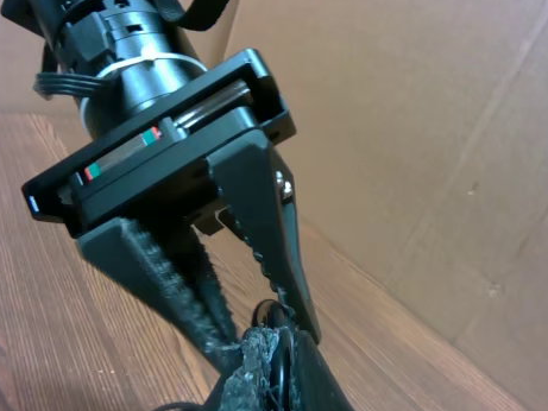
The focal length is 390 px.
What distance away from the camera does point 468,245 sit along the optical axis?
0.57m

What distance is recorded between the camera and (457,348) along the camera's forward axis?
1.934ft

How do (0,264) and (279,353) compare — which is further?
(0,264)

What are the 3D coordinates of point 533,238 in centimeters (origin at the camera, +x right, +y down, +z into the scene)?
(35.3, 4.4, 50.8)

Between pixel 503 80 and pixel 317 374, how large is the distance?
0.59 meters

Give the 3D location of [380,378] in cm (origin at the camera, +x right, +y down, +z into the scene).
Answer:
(13.9, 22.4, 49.1)

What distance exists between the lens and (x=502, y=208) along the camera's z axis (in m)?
0.53

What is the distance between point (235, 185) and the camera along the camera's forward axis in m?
0.13

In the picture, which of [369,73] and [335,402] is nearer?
[335,402]

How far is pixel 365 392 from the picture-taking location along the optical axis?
0.46 metres

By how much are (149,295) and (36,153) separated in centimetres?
71.2

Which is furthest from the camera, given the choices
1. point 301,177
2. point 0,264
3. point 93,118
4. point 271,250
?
point 301,177

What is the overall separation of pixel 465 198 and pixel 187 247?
1.708 feet

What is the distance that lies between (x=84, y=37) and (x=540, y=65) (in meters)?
0.55

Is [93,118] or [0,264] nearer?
[93,118]

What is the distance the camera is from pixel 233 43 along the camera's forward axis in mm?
977

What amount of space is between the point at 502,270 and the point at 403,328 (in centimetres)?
16.9

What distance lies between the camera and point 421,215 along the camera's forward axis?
626 millimetres

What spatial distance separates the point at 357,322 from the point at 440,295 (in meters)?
0.15

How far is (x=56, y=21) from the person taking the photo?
16.4 cm

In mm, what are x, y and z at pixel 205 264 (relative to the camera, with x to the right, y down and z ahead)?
(-31, 26, 175)

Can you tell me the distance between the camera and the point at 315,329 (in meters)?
0.15

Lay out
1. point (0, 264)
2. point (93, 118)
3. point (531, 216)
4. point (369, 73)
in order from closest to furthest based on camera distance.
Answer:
point (93, 118)
point (0, 264)
point (531, 216)
point (369, 73)
